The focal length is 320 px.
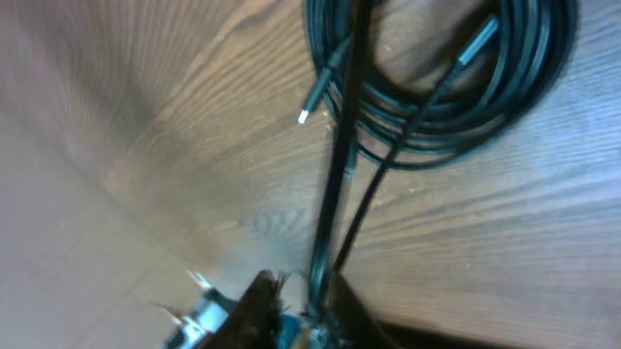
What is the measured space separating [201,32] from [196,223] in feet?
1.187

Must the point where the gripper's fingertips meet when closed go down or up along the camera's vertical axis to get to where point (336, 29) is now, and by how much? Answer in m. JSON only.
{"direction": "up", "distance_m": 0.106}

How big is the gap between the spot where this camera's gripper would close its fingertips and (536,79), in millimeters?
126

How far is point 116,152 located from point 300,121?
392 millimetres

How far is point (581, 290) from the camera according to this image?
20.2cm

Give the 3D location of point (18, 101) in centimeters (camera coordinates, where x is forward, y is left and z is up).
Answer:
(58.2, 53.9, 13.4)

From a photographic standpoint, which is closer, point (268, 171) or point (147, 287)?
point (268, 171)

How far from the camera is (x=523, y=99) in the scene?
136 mm

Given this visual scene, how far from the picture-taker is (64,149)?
656 millimetres

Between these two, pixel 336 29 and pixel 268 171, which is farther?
pixel 268 171

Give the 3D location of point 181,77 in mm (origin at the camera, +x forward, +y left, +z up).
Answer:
(271, 109, 83)

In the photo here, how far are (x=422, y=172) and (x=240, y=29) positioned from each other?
0.150 meters

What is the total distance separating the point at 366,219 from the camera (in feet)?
0.890

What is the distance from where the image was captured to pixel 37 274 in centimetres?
64.5

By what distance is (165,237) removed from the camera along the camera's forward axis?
70.2 cm

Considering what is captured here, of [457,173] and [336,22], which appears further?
[457,173]

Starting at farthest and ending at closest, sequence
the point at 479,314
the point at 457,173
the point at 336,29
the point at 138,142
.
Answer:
the point at 138,142, the point at 479,314, the point at 457,173, the point at 336,29

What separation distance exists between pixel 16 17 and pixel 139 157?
0.203 m

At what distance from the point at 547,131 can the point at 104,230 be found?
2.773 feet

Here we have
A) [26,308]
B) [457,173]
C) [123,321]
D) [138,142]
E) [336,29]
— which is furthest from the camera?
[123,321]

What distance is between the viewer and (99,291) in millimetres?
705

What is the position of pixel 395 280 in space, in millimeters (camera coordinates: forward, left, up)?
(313, -87, -107)

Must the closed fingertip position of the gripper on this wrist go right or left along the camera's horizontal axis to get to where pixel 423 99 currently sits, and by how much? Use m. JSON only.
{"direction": "right", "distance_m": 0.063}

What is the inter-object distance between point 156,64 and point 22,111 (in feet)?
1.831

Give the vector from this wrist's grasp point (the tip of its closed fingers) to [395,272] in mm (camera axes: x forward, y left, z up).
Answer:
(209, -85, -62)

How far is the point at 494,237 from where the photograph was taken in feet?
0.691

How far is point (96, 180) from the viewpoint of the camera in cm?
68.5
